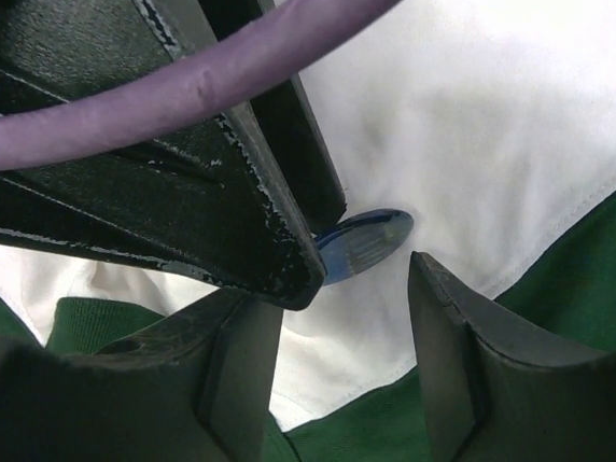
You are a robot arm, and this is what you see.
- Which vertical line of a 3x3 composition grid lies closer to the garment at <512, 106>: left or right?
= right
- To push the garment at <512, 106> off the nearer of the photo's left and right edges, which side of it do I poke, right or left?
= left
